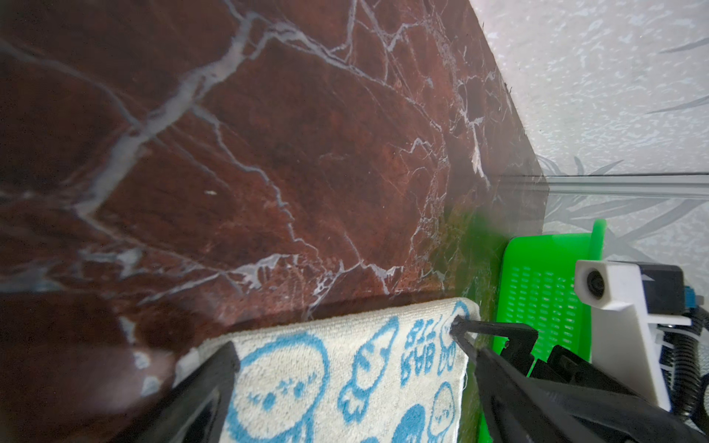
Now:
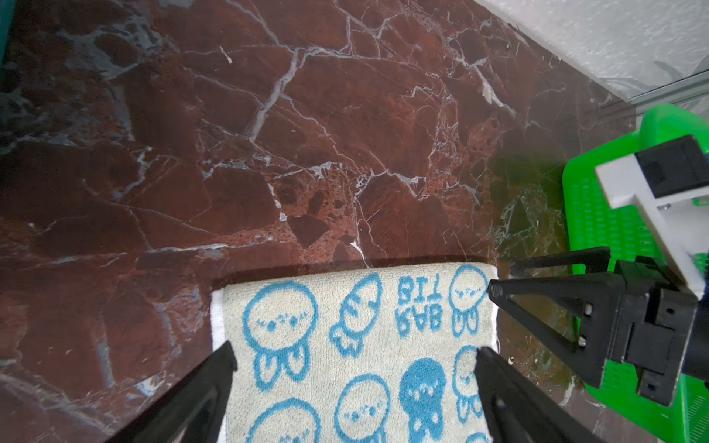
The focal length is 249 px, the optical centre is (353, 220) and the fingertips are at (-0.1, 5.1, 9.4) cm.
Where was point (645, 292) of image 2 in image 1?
out of view
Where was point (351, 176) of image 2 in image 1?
[309, 276]
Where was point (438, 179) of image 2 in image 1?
[415, 267]
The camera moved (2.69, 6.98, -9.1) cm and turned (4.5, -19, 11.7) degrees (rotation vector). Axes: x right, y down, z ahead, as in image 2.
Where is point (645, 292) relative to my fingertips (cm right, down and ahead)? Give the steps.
Match in image 1: out of view, so can't triangulate
Depth by eye ≈ 14.3 cm
Right of the camera ≈ 16.8 cm
Down from the camera ≈ 3.9 cm
Offset = (right, down, depth) - fingertips = (16.8, 3.9, 14.3) - (-0.1, 5.1, 9.4) = (16.9, -1.2, 4.9) cm
If I closed now, would that point be between the fingertips? no
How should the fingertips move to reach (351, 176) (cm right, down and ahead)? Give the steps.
Match in image 1: (309, 276)
Lens distortion: small
Corrected for the turn = (309, 276) rotated by (-4.5, 19, -11.7) degrees = (407, 297)
Parallax in y = 297 - 176 = 121 px
Pixels from centre = 297 - 220 = 77 px
Depth = (focal length * move down - pixels from centre * move ahead) / parallax = (249 * 6.98 - 77 * (-9.1)) / 121 = (1738.02 - (-700.7)) / 121 = 2438.72 / 121 = 20.2 cm
Right of the camera ≈ -0.1 cm
Down from the camera ≈ -3.4 cm
Offset = (right, down, depth) - fingertips = (-0.1, -3.4, 20.2) - (-0.1, 5.1, 9.4) = (0.0, -8.5, 10.8) cm
If I closed now, would that point be between the fingertips? no
